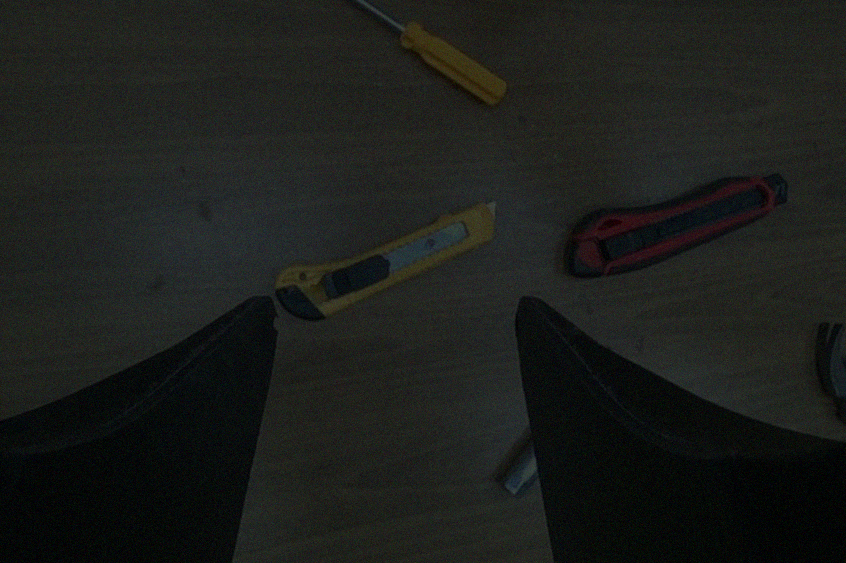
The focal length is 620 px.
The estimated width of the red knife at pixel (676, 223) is 0.03 m.
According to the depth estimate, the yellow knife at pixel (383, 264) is 0.34 m from the camera.
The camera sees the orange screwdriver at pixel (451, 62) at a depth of 0.35 m.
